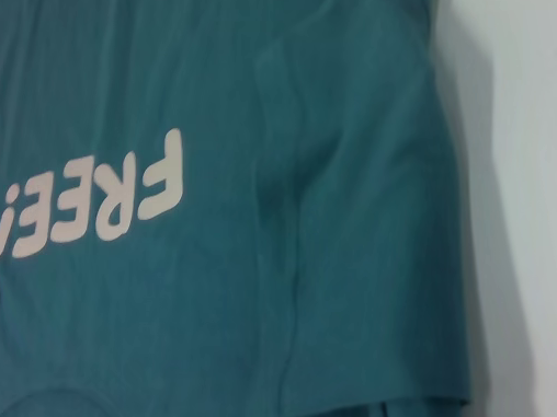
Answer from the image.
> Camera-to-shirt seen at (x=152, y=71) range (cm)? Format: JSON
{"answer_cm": 40.3}
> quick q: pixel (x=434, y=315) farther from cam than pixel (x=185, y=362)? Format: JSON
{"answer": false}
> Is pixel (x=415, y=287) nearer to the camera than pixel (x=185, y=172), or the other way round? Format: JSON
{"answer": "pixel (x=415, y=287)"}
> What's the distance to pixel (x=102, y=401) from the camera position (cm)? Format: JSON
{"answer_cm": 35.2}
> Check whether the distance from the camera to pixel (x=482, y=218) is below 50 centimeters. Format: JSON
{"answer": true}
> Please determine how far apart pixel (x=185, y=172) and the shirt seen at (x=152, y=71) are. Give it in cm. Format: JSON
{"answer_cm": 8.0}
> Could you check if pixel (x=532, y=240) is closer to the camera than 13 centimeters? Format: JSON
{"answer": false}
